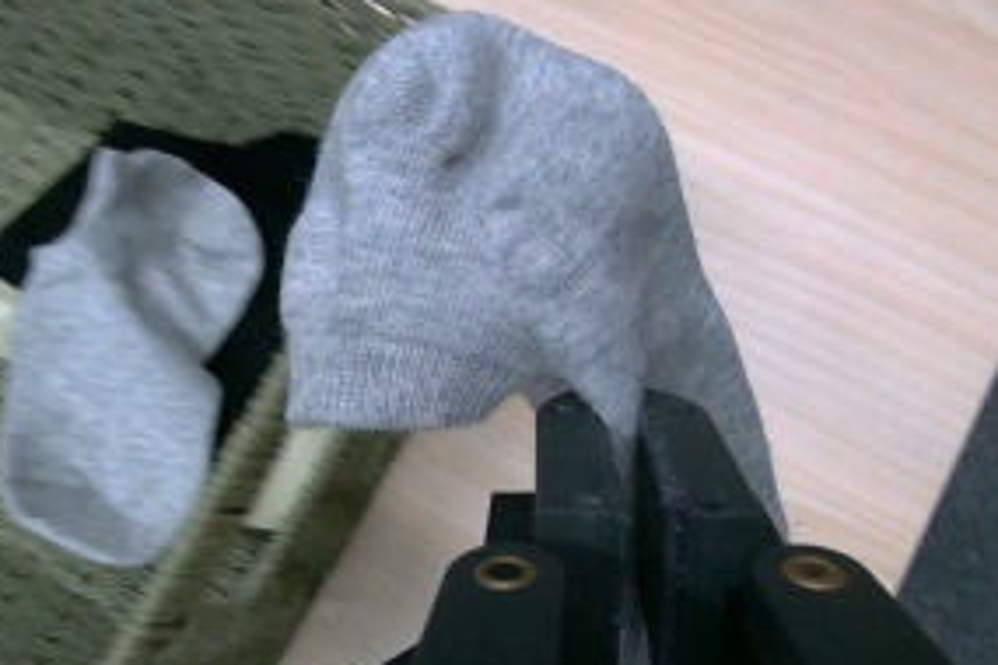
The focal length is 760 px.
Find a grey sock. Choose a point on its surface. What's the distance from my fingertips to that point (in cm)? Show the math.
Where the fingertips would meet: pixel (608, 450), depth: about 11.2 cm
Grey sock: pixel (138, 285), depth: about 27.1 cm
Forward = object depth - fingertip depth = 27.1 - 11.2 = 15.9 cm
Right of the fingertips: about -15.5 cm
Down from the fingertips: about -5.0 cm
Distance = sqrt(forward^2 + right^2 + down^2) = sqrt(15.9^2 + (-15.5)^2 + (-5.0)^2) = 22.8 cm
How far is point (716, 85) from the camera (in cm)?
32.3
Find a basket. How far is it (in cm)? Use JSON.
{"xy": [5, 659], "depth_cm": 29.3}
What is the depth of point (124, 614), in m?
0.294
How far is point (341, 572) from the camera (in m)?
0.297
